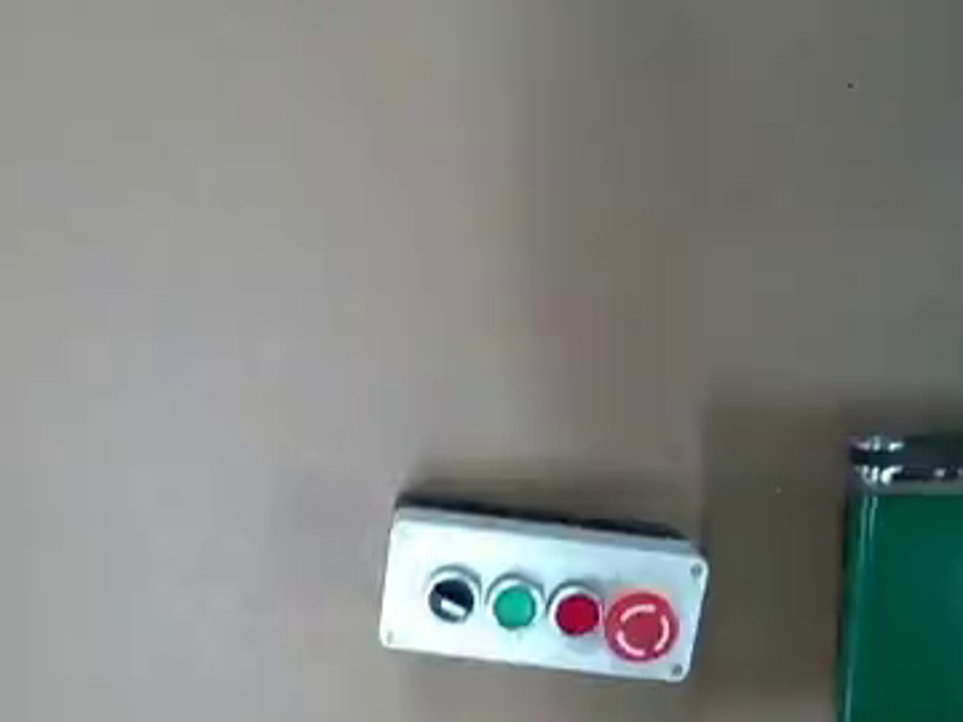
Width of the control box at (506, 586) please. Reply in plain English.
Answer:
Probably around 7.9 cm.
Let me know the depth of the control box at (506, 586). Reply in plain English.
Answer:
Approximately 54.7 cm.
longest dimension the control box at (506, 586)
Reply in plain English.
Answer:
Somewhere around 16.9 cm.
